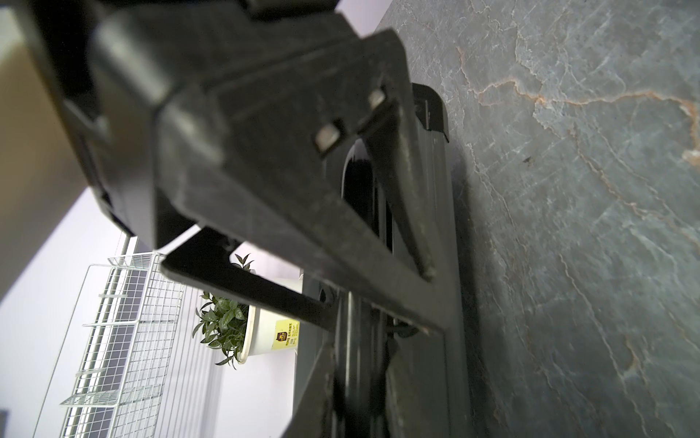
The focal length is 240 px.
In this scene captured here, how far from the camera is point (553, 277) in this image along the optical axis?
175mm

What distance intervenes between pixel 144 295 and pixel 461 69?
56.6 cm

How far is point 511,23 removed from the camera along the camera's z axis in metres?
0.23

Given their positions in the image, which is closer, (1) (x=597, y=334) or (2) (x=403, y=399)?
(2) (x=403, y=399)

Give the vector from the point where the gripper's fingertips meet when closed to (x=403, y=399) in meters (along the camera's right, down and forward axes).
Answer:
(0.013, -0.006, -0.032)

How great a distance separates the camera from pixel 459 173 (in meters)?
0.26

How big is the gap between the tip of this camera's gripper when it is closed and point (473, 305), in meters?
0.17

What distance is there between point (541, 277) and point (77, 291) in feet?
2.47

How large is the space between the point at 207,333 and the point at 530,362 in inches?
18.69

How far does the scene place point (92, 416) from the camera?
0.43m

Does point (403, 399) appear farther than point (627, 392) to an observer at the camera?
No

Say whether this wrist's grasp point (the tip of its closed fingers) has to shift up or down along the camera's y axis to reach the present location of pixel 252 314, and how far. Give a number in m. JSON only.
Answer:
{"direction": "down", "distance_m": 0.117}

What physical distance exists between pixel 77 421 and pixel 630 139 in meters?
0.80

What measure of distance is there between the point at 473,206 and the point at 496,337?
10.9 cm

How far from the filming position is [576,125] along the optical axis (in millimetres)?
176

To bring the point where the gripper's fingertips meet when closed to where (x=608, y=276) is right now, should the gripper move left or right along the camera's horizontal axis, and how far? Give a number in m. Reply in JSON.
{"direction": "right", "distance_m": 0.156}

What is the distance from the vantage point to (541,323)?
0.18 meters

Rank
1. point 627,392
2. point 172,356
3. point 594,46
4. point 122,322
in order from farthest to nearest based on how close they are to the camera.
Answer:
point 172,356 > point 122,322 > point 594,46 > point 627,392

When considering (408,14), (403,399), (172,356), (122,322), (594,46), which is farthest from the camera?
(172,356)

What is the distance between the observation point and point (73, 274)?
48.9 centimetres

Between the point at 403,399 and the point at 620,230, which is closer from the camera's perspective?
the point at 403,399

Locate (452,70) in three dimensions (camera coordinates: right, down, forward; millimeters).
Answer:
(117, -159, 289)

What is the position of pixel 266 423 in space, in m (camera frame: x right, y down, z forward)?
(-0.205, 0.458, 0.579)

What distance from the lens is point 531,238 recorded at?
19.1 centimetres

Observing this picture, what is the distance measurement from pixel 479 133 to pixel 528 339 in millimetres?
175

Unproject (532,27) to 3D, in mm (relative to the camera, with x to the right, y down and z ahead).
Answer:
(156, -154, 214)

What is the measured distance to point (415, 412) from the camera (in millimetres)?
60
